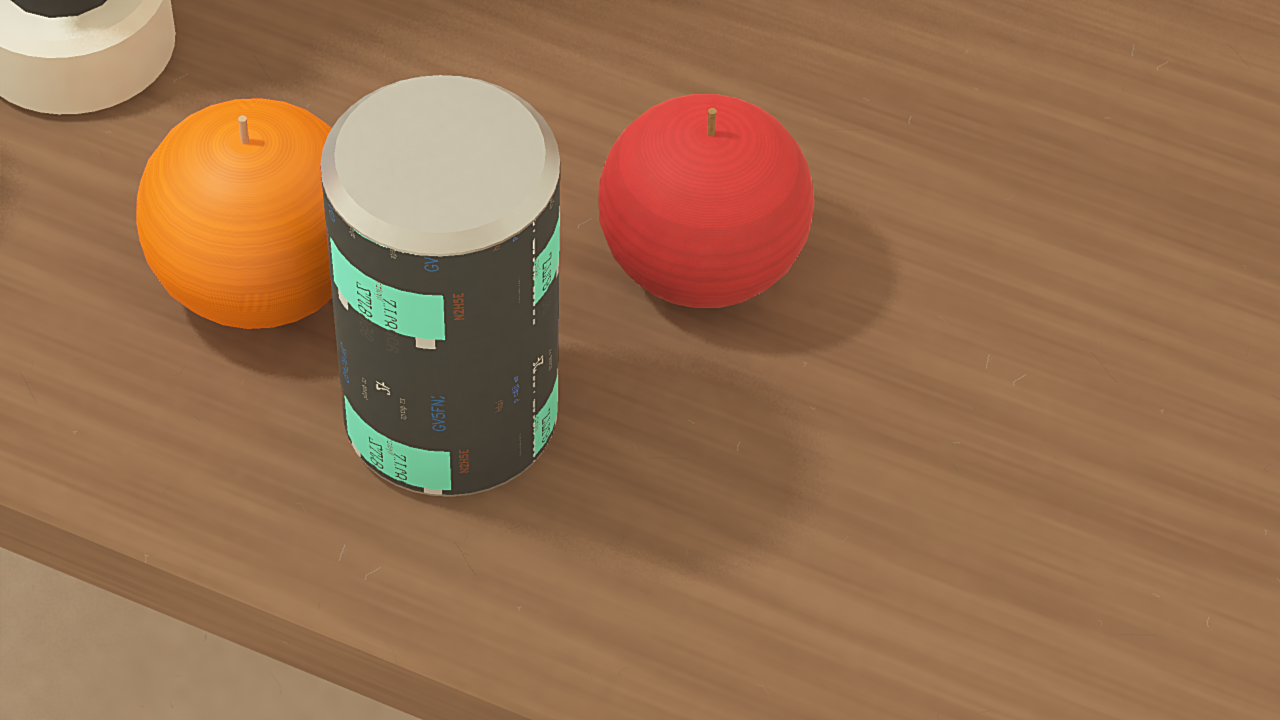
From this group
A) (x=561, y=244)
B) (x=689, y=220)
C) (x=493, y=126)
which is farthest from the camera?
(x=561, y=244)

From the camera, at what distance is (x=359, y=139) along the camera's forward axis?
0.77m

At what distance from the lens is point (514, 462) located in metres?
0.84

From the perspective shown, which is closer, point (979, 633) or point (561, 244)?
point (979, 633)

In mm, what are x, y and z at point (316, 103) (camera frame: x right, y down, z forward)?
(-109, -87, 942)

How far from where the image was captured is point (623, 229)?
33.86 inches

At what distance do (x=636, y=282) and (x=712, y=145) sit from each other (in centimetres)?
5.6

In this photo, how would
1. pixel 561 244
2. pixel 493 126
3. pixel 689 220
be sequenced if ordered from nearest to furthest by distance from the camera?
pixel 493 126, pixel 689 220, pixel 561 244

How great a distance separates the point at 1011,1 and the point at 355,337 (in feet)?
1.00

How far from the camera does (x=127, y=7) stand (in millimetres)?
919

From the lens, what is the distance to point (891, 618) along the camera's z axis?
823 mm

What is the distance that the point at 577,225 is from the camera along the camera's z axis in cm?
91.3

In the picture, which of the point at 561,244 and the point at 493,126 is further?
the point at 561,244

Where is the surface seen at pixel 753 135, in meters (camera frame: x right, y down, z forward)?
(0.035, -0.069, 0.857)

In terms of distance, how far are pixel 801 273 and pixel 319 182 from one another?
163 millimetres

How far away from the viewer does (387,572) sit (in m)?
0.83

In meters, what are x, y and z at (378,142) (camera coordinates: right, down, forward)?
(-0.072, -0.060, 0.769)

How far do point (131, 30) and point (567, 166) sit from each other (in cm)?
15.0

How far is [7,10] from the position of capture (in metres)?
0.92

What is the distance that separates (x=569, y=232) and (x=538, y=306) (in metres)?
0.12

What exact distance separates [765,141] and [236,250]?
165 millimetres

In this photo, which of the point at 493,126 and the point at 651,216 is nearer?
the point at 493,126

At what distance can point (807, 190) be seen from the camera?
867 millimetres
